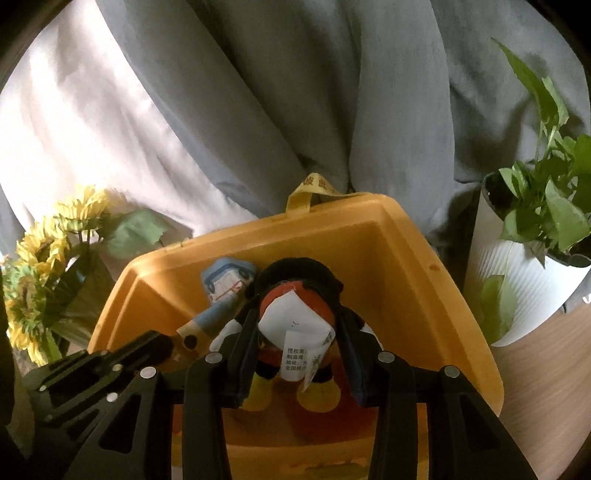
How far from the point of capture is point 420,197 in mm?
210

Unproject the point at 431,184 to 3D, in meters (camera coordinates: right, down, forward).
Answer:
(0.137, -0.071, 0.198)

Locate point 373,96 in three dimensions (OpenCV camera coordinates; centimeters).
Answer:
(5.8, -12.3, 14.0)

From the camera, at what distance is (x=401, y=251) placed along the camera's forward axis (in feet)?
0.482

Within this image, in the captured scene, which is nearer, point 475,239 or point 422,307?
point 422,307

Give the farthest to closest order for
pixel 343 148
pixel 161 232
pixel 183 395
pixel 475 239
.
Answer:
1. pixel 161 232
2. pixel 343 148
3. pixel 475 239
4. pixel 183 395

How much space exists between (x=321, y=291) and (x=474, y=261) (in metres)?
0.163

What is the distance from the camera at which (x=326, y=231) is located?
7.55 inches

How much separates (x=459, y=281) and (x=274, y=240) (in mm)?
244

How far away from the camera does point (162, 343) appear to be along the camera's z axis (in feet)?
0.414

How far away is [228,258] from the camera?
0.201m

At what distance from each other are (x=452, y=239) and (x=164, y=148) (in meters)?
0.419

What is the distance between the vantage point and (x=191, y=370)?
2.62 inches

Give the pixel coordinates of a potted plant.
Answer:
(535,229)

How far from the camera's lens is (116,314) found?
167 mm

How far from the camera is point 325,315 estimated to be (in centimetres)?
10.0

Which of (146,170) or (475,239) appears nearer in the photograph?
(475,239)

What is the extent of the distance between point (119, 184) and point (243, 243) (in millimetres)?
198
